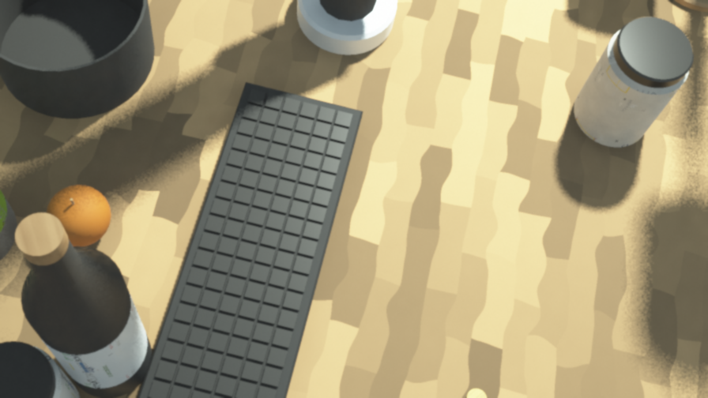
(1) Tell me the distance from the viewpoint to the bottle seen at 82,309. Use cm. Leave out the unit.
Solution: 65.3
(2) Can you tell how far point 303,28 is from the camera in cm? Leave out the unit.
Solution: 101.8
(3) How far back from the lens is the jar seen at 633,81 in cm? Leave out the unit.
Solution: 89.4
